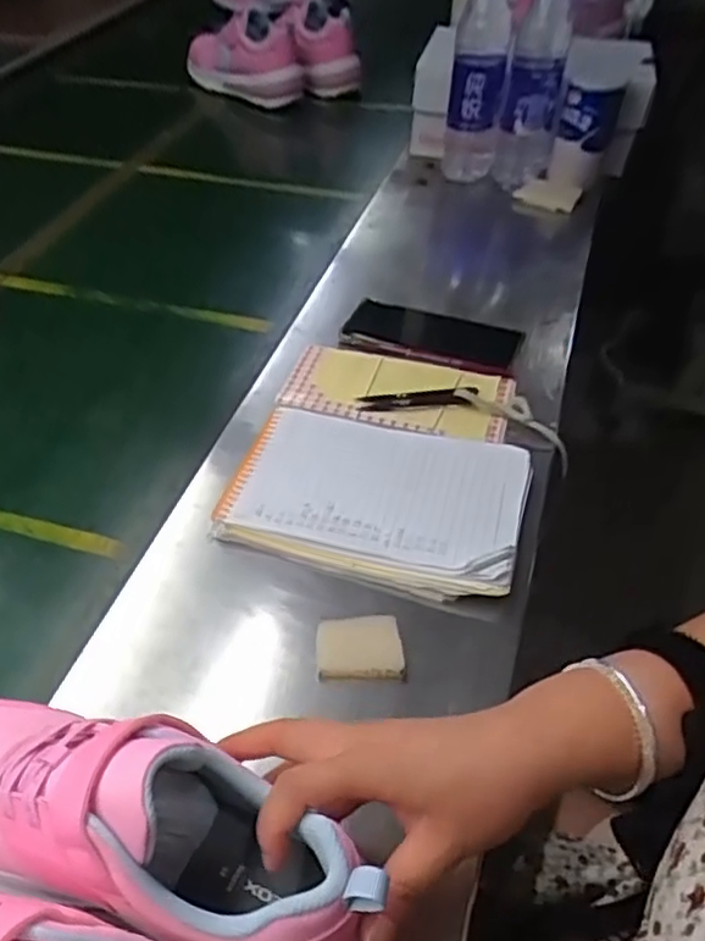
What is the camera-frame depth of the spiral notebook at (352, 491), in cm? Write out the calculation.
Edge pixels: (230, 483), (520, 532)
Actual size across the line of sight ≈ 22.4 cm
Size in the image = √((520 − 230)² + (532 − 483)²) = 294 px
Focal length ≈ 760 px
Distance = focal length × actual size / size in the image = 760 × 22.4 / 294 = 57.9 cm
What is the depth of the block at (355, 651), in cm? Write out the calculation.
Edge pixels: (315, 647), (403, 647)
Actual size across the line of sight ≈ 5.7 cm
Size in the image = 403 − 315 = 88 px
Distance = focal length × actual size / size in the image = 760 × 5.7 / 88 = 49.2 cm
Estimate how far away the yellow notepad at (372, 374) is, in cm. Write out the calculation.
Edge pixels: (284, 383), (506, 424)
Actual size across the line of sight ≈ 19.9 cm
Size in the image = √((506 − 284)² + (424 − 383)²) = 226 px
Distance = focal length × actual size / size in the image = 760 × 19.9 / 226 = 66.9 cm
